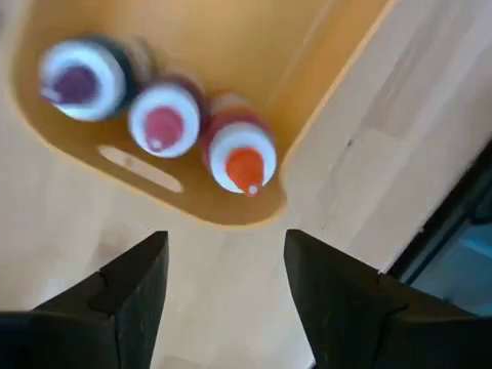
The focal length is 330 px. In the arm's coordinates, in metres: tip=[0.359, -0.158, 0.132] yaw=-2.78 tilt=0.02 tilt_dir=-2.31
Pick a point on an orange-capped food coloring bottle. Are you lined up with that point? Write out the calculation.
Orange-capped food coloring bottle: pixel (236, 139)
Going straight down, the gripper lands at: (210, 151)
Offset right in the picture ≈ 0.005 m
Offset up in the picture ≈ 0.028 m
Picture right, in the arm's axes = (cos(yaw), sin(yaw)) = (cos(-2.78), sin(-2.78)) = (-0.935, -0.354)
Picture up, in the arm's axes = (-sin(yaw), cos(yaw)) = (0.354, -0.935)
Move = offset right * picture right + offset up * picture up = 0.005 * (-0.935, -0.354) + 0.028 * (0.354, -0.935) = (0.005, -0.028) m
Goal = tip + move = (0.359, -0.158) + (0.005, -0.028) = (0.364, -0.186) m
Length of the move = sqrt(0.005^2 + (-0.028)^2) = 0.028 m
Lined up (within 0.02 m)? 0.028 >= 0.02, so no
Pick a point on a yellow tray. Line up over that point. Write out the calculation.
Yellow tray: pixel (271, 49)
Going straight down, the gripper lands at: (210, 151)
Offset right in the picture ≈ 0.038 m
Offset up in the picture ≈ 0.068 m
Picture right, in the arm's axes = (cos(yaw), sin(yaw)) = (cos(-2.78), sin(-2.78)) = (-0.935, -0.354)
Picture up, in the arm's axes = (-sin(yaw), cos(yaw)) = (0.354, -0.935)
Move = offset right * picture right + offset up * picture up = 0.038 * (-0.935, -0.354) + 0.068 * (0.354, -0.935) = (-0.011, -0.077) m
Goal = tip + move = (0.359, -0.158) + (-0.011, -0.077) = (0.348, -0.235) m
Length of the move = sqrt((-0.011)^2 + (-0.077)^2) = 0.078 m
Lined up before moving (within 0.02 m)? 0.078 >= 0.02, so no
